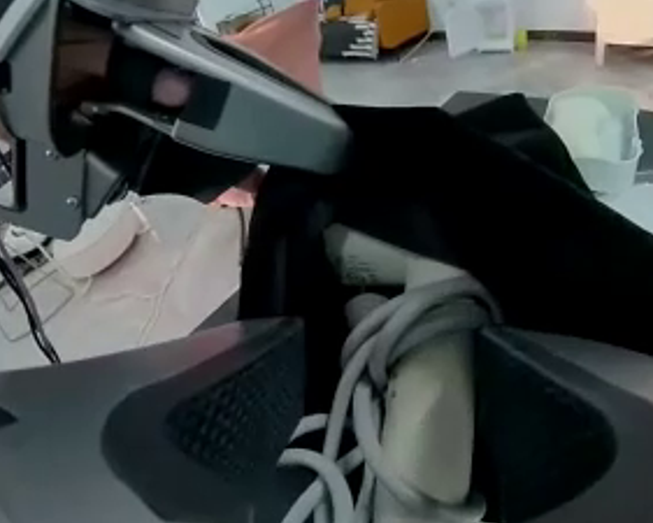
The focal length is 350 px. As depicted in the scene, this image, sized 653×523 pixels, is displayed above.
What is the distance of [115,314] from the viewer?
1554mm

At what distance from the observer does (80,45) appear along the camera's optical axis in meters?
0.099

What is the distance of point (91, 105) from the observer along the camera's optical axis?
0.394ft

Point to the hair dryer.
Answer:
(431, 466)

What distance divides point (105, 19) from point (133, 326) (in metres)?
1.604

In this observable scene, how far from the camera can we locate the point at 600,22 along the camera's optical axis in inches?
54.51

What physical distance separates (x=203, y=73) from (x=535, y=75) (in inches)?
95.09

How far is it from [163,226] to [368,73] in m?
1.936

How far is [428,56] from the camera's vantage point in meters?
2.448

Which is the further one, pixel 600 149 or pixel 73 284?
pixel 73 284

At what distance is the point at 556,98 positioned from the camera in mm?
251

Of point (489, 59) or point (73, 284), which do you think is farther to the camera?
point (489, 59)

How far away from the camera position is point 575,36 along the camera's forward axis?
1.871 metres

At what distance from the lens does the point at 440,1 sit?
2.412 metres

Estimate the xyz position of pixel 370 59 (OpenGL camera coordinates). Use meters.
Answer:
(0.357, 1.794, -2.785)

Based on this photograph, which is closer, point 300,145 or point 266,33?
point 300,145

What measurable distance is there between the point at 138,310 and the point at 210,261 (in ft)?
1.238

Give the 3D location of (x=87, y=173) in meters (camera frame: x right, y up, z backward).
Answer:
(-0.103, 0.031, -0.138)
